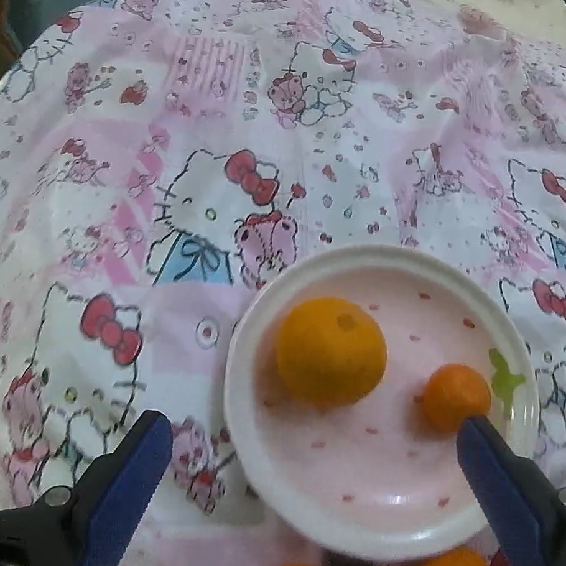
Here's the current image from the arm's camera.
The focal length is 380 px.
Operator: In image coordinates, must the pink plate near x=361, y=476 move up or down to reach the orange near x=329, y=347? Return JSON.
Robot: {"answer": "up"}
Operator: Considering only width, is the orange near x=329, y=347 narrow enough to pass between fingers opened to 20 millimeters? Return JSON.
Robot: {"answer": false}
